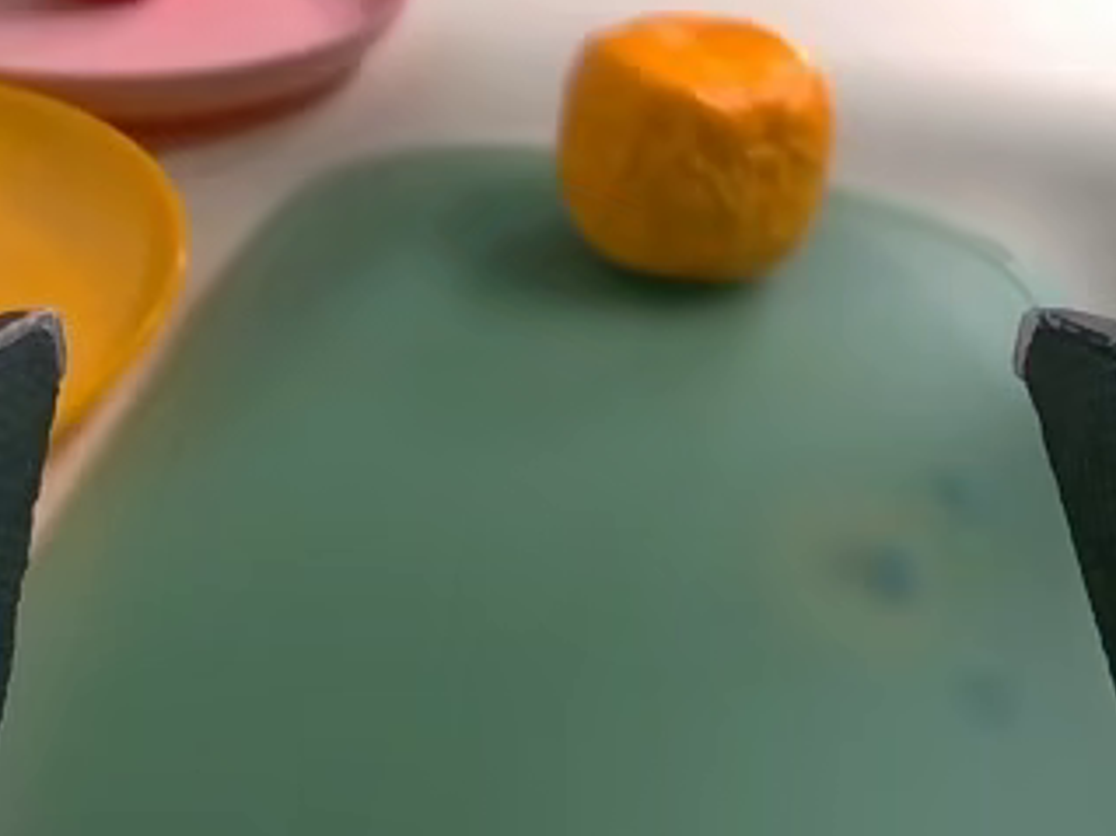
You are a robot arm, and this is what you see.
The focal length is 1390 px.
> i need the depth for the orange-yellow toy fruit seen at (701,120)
12 in
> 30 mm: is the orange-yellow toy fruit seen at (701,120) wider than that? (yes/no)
yes
